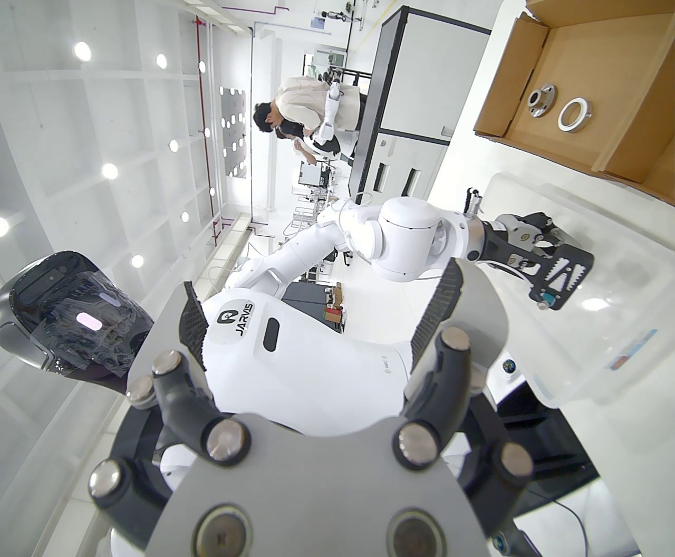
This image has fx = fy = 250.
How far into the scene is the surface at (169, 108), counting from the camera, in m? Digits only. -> 4.433
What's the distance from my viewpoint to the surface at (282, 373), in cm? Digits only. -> 38.9
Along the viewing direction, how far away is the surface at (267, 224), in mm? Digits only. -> 6735
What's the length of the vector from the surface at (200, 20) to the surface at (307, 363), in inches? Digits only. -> 276.8
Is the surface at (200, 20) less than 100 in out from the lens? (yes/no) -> no
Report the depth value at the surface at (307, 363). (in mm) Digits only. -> 423
